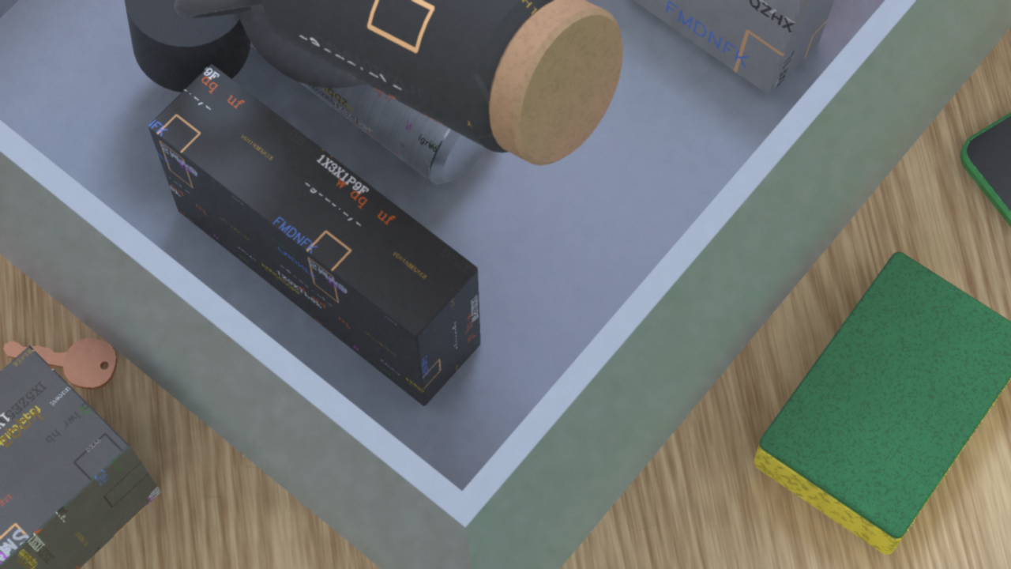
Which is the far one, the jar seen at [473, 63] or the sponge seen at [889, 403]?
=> the sponge
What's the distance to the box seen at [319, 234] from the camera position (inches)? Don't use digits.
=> thirty-four inches
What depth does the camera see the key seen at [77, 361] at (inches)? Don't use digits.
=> thirty-seven inches
